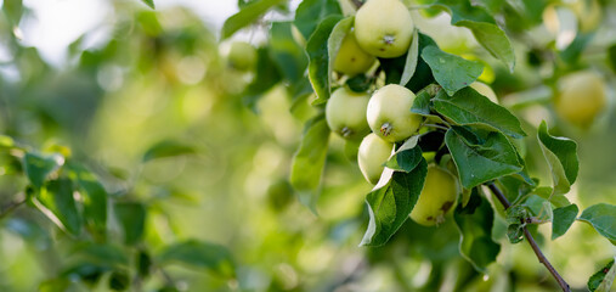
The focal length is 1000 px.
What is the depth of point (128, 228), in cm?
99.1
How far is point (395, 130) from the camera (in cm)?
71.4
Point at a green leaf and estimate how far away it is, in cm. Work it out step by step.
Position in the image: (310, 161)
Opposite edges: (303, 203), (318, 116)
Size in pixels = sqrt((318 - 303)**2 + (203 - 116)**2) = 88 px
True size ~ 7.5 cm
Distance = focal length * true size / size in pixels = 1000 * 7.5 / 88 = 85.2 cm
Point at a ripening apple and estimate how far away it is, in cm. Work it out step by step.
Position in the image: (435, 197)
Opposite edges: (424, 225), (446, 170)
Size in pixels = sqrt((446 - 424)**2 + (225 - 170)**2) = 59 px
True size ~ 4.5 cm
Distance = focal length * true size / size in pixels = 1000 * 4.5 / 59 = 76.3 cm
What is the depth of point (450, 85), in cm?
70.7
